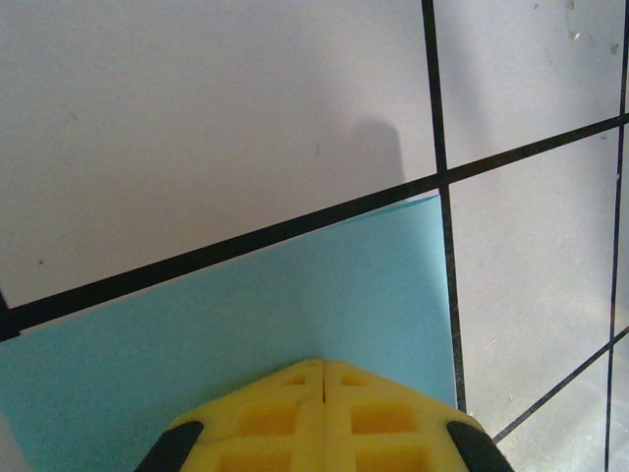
Please determine whether pixel (473, 138) is closer to the camera than pixel (143, 235). Yes or no?

No

Can you tell if pixel (381, 327) is closer to the camera than pixel (519, 276)? Yes or no?

Yes

Now determine: pixel (446, 307) or pixel (114, 386), which is farther from the camera?

Pixel (446, 307)

Checking: how far is pixel (407, 67) from my camera right now?

3.6 inches

Based on this photo, what's the distance between pixel (519, 276) and pixel (407, 67)?

3.2 inches

